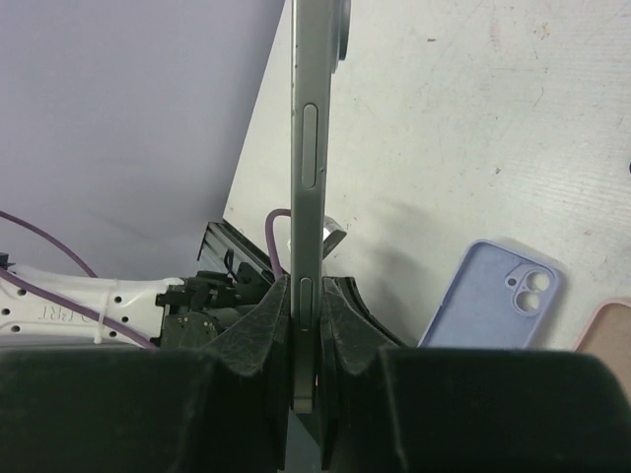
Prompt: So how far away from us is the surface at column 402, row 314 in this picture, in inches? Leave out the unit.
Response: 16.3

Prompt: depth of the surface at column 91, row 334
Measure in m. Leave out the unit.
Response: 0.385

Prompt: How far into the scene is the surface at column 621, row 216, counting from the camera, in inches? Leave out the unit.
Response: 10.8

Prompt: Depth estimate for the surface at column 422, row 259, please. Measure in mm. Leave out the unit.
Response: 404

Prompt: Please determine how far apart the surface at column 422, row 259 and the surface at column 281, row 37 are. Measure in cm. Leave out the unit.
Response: 52.0

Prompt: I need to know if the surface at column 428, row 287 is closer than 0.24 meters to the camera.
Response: No

